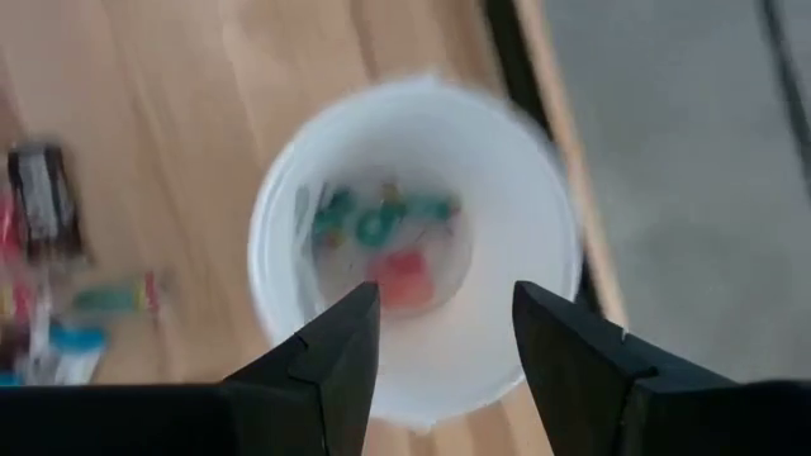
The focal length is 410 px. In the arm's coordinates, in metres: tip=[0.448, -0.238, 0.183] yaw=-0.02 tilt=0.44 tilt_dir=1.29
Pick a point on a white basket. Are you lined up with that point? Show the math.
White basket: at (412, 247)
Where the gripper would land: (397, 272)
Offset right in the image ≈ 0.011 m
Offset up in the image ≈ 0.017 m
Image right, in the arm's axes = (cos(yaw), sin(yaw)) = (cos(-0.02), sin(-0.02)) = (1.000, -0.020)
Image up, in the arm's axes = (-sin(yaw), cos(yaw)) = (0.020, 1.000)
Move = offset right · image right + offset up · image up = 0.011 · (1.000, -0.020) + 0.017 · (0.020, 1.000) = (0.011, 0.017) m
Target = tip + move = (0.448, -0.238) + (0.011, 0.017) = (0.459, -0.221) m
Distance to move = √(0.011² + 0.017²) = 0.02025 m
Lined up (within 0.02 m)? 0.02025 ≥ 0.02, so no
